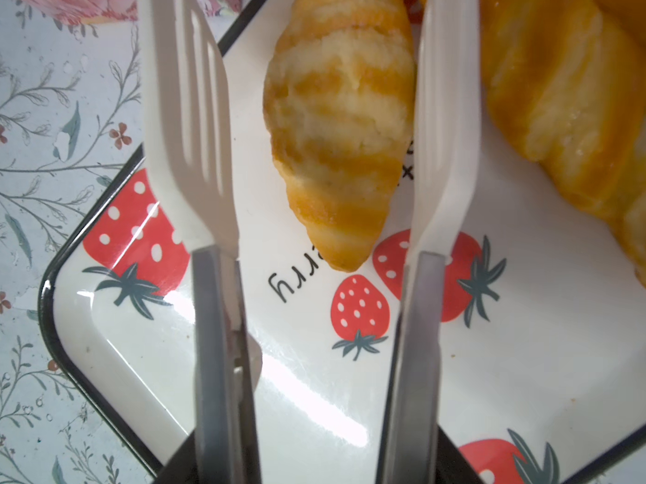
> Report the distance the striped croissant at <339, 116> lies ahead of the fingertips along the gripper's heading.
6.1 cm
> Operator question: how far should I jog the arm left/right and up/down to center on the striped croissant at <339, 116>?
right by 0.7 cm; up by 7.6 cm
